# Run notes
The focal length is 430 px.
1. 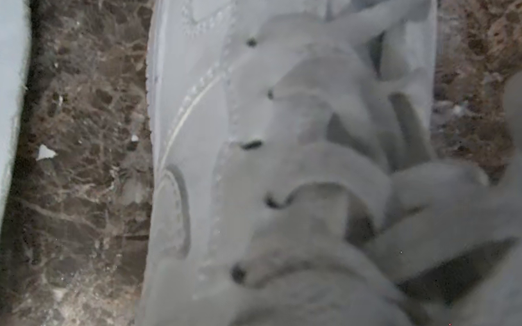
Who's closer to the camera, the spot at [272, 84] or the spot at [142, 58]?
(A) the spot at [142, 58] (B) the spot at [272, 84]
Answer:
B
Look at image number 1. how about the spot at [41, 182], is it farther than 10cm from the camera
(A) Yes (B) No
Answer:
A
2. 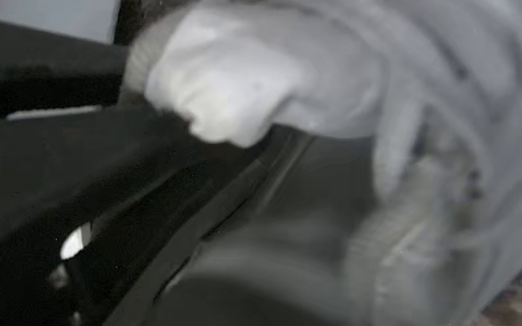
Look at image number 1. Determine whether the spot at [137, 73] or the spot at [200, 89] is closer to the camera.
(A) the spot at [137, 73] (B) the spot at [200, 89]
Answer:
B
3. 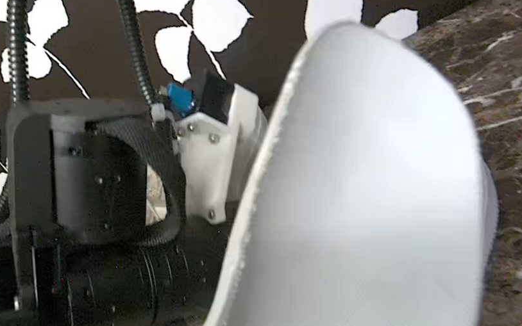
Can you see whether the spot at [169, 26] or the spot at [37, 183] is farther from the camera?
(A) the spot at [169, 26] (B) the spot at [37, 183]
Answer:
A
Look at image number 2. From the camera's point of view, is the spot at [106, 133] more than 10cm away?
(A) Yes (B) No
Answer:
B
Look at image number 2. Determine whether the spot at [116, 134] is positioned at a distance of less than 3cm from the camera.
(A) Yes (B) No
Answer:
B
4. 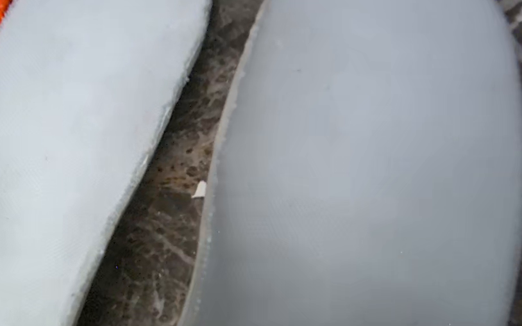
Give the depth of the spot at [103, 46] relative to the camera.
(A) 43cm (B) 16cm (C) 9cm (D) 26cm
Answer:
B
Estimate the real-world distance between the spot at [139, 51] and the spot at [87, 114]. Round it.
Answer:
3cm
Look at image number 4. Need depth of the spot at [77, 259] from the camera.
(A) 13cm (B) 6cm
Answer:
A
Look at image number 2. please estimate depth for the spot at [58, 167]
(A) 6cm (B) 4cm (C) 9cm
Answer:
A
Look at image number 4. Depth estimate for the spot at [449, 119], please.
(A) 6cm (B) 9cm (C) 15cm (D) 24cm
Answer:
C
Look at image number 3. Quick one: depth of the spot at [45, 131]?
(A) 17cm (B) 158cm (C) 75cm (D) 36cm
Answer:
A
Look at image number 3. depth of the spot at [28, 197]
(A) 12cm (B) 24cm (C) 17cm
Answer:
C
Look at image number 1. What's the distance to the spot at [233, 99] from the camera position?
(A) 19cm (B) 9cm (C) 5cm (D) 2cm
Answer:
B
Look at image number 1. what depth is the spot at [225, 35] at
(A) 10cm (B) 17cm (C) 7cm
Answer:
A
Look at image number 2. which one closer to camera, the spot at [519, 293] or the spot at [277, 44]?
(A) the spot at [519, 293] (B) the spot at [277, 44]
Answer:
B
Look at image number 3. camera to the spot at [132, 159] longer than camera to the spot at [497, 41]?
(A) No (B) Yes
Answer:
A
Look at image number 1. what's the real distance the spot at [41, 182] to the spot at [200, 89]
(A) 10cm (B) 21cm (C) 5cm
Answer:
A
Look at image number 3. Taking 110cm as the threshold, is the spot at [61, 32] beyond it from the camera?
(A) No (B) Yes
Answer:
A
